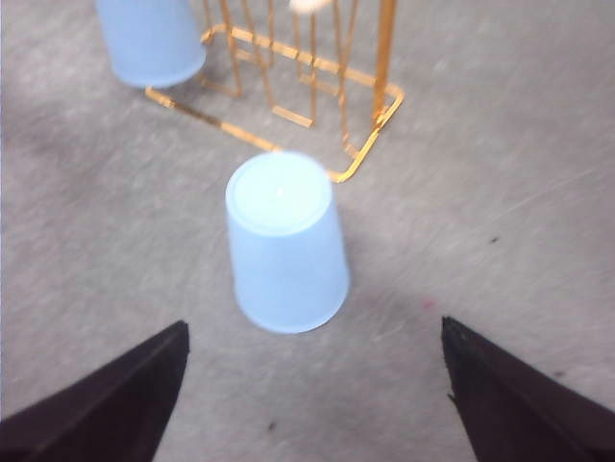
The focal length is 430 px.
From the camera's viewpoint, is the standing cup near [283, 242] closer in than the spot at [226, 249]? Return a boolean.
True
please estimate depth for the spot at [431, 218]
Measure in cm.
34.5 centimetres.
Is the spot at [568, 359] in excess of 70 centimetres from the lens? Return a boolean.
False
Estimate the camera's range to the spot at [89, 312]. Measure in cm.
Roughly 30.6 centimetres.
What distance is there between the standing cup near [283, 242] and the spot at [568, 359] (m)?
Approximately 0.207 metres.
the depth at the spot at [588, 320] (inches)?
Close to 11.7 inches.
